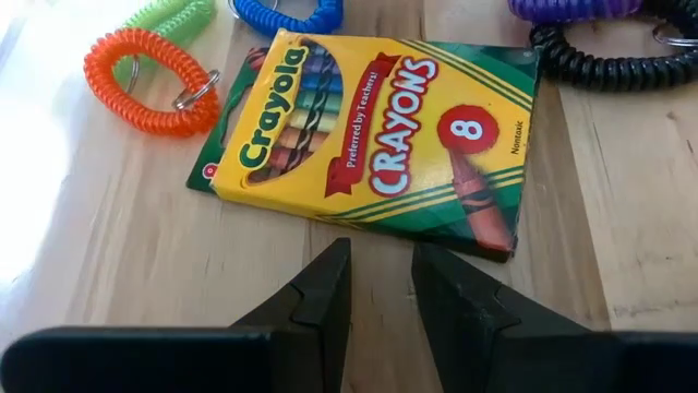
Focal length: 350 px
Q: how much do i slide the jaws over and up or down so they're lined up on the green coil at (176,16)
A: Left by 94 mm / up by 80 mm
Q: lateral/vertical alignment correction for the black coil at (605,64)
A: Right by 74 mm / up by 58 mm
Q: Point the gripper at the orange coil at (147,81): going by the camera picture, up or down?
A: Up
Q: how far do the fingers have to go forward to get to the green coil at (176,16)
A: 90 mm
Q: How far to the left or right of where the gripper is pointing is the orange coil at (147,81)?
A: Left by 105 mm
